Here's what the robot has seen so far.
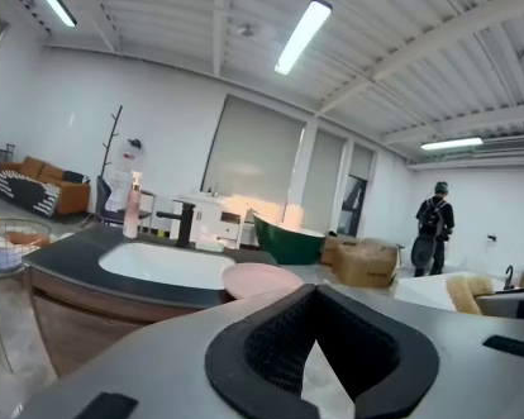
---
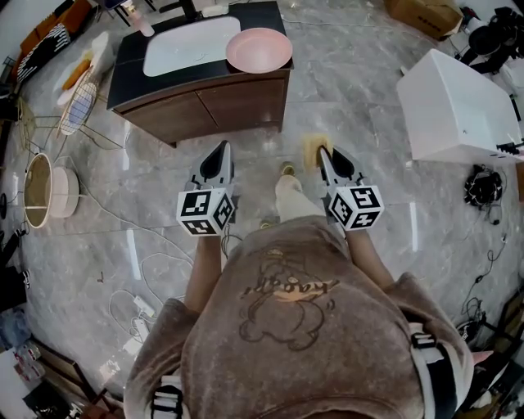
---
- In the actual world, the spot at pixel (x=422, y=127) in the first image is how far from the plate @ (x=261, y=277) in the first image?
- 3.81 m
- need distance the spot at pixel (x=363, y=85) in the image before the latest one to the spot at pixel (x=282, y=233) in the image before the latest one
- 2.35 m
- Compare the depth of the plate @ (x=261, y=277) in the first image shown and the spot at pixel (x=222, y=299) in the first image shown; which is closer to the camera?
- the spot at pixel (x=222, y=299) in the first image shown
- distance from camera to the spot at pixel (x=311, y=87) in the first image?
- 2.72 m
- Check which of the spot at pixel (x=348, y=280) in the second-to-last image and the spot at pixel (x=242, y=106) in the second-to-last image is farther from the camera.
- the spot at pixel (x=242, y=106) in the second-to-last image
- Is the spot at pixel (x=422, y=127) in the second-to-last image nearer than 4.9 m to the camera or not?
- yes
